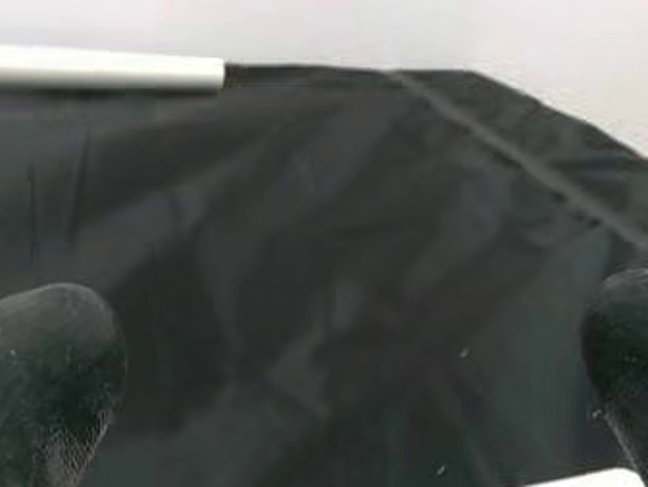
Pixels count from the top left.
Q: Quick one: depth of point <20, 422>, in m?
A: approx. 0.069 metres
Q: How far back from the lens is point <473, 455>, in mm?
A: approx. 293 millimetres
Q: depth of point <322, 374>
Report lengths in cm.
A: approx. 32.3 centimetres
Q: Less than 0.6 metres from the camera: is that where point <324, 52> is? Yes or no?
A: no
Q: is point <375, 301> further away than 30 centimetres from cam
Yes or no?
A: yes
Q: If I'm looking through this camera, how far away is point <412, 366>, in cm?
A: approx. 33.7 centimetres
